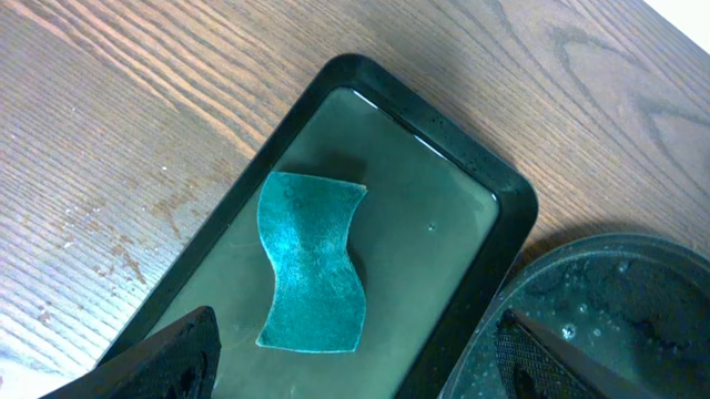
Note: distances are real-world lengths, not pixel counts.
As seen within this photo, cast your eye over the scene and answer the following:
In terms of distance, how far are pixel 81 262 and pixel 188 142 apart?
104mm

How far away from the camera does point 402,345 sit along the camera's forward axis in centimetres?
27.2

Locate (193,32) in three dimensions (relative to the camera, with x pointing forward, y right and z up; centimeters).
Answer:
(26.4, -12.2, 12.4)

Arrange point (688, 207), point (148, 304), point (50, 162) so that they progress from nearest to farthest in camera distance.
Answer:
point (148, 304) < point (50, 162) < point (688, 207)

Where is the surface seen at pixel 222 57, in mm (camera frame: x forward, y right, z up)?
(267, -101, 107)

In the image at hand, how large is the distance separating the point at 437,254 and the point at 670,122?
277mm

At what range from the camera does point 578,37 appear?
0.336 metres

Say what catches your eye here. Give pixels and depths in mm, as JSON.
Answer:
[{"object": "dark green rectangular tray", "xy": [445, 211], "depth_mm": 290}, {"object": "teal sponge", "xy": [313, 264], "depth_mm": 235}]

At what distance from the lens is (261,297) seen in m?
0.255

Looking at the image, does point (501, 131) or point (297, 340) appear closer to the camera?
point (297, 340)

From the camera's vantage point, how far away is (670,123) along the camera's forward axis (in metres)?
0.348

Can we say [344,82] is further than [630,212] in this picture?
No

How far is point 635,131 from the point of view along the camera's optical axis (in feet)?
1.110

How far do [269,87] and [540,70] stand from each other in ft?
0.788

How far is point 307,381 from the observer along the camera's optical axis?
256mm

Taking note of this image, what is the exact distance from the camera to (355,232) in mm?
274

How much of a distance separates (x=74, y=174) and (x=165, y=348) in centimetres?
23.2

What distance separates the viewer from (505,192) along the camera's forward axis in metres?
0.285
